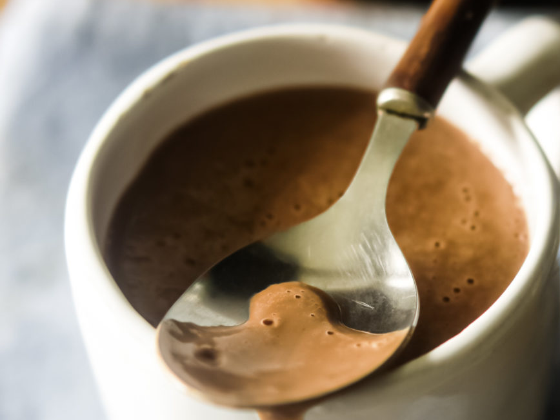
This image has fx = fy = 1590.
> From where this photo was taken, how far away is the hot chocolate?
Estimated at 29.0 cm.
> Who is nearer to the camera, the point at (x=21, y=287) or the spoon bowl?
That's the spoon bowl.
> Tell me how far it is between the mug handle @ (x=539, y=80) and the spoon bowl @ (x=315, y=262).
It's about 6.5 cm.
